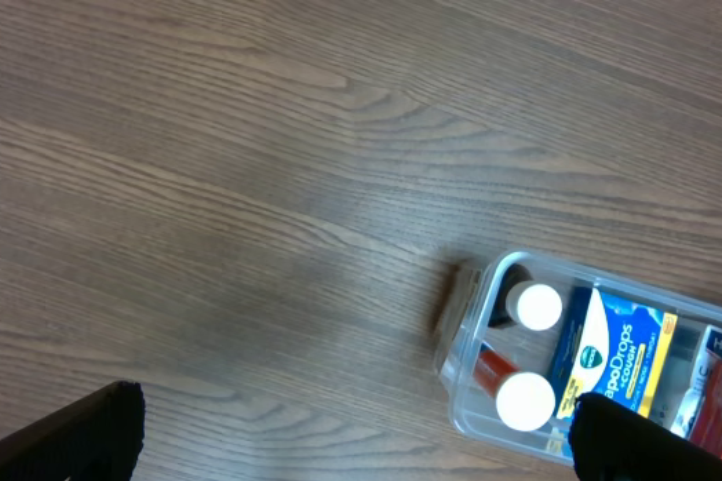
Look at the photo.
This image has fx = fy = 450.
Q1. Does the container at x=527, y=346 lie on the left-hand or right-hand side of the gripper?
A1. Right

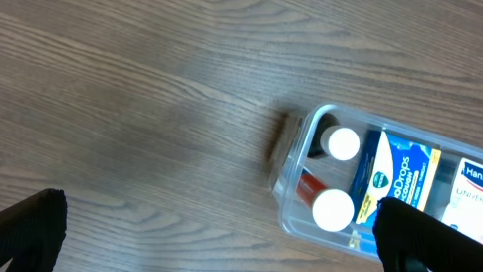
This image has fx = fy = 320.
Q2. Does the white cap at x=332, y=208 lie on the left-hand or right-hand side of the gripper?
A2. Right

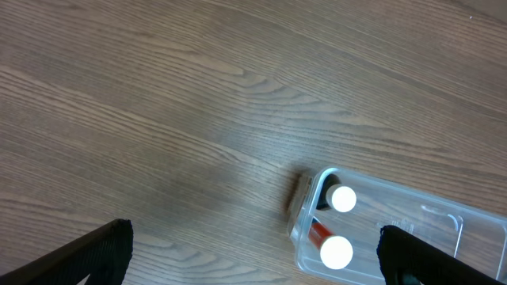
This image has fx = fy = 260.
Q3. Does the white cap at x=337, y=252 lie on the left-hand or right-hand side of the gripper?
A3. Right

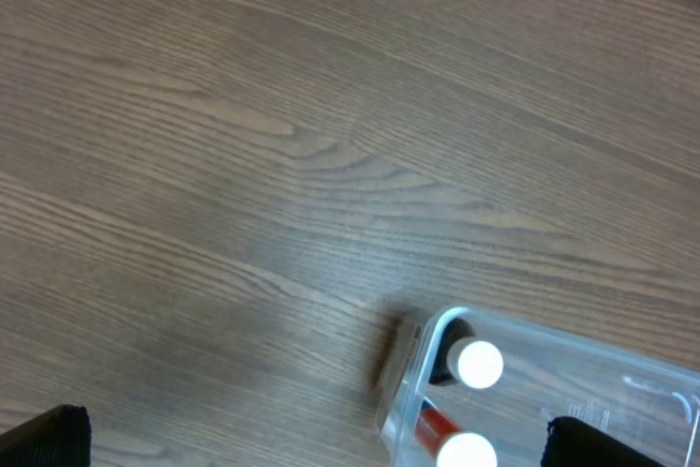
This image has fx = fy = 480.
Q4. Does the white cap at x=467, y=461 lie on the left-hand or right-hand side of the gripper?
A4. Right

